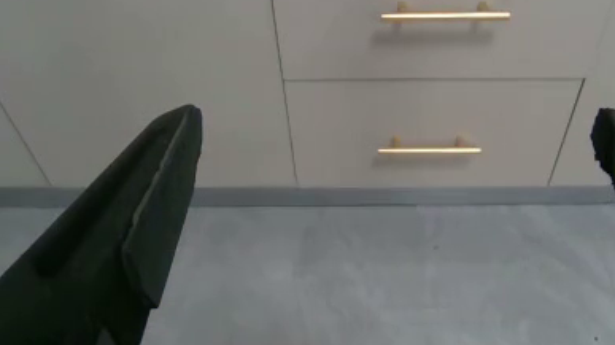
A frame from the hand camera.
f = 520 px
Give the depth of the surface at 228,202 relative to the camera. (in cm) roughly 93.2 centimetres
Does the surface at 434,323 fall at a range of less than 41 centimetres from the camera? no
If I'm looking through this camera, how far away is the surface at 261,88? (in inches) roughly 28.3 inches
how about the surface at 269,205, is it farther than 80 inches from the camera no
